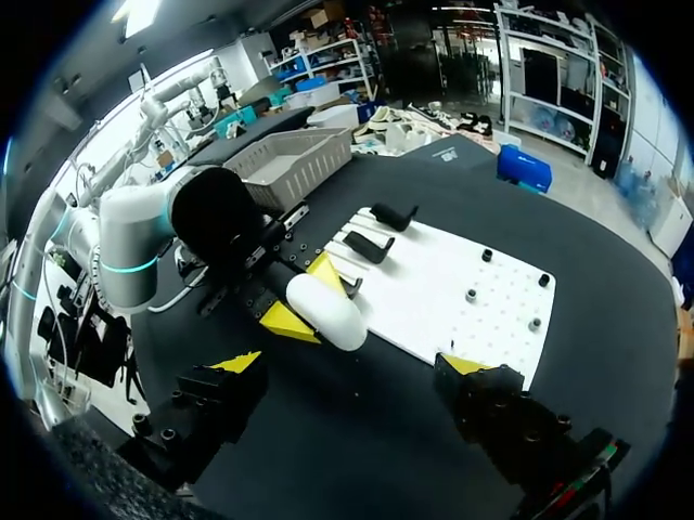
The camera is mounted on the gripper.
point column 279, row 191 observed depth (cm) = 37
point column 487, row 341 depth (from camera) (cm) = 19
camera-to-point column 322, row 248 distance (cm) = 33
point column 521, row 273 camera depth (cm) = 22
